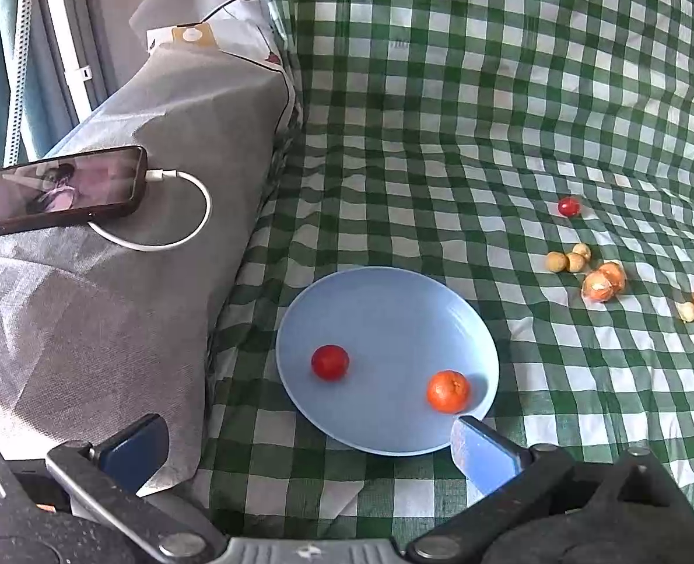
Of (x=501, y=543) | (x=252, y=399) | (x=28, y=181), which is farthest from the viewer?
(x=252, y=399)

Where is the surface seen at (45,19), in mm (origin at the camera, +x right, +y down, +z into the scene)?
(-515, -483, 523)

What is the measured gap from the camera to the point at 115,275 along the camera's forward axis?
0.247 meters

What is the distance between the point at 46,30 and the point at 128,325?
704mm

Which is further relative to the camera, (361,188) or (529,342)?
(361,188)

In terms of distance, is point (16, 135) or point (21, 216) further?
point (16, 135)

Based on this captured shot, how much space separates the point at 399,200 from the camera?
0.558 metres

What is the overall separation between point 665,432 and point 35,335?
1.807ft

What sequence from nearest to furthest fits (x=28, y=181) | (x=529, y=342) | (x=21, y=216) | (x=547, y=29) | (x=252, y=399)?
(x=21, y=216), (x=28, y=181), (x=252, y=399), (x=529, y=342), (x=547, y=29)

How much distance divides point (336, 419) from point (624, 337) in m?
0.357

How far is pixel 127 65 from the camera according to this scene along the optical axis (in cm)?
83.5

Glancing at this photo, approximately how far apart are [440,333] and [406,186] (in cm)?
25.3

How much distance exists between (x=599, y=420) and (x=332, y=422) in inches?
10.27

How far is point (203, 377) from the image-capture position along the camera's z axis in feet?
0.962

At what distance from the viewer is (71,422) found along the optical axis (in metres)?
0.189

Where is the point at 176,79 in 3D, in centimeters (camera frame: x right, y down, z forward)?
(-18.1, -22.5, 41.2)

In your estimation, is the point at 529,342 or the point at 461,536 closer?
the point at 461,536

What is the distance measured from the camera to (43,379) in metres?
0.188

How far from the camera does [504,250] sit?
0.513 metres

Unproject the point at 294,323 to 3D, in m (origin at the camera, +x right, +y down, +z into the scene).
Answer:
(-0.046, 0.036, 0.380)

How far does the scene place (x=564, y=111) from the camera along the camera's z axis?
2.100ft

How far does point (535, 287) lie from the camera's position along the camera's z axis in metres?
0.474

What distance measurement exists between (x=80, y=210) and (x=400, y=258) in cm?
33.4
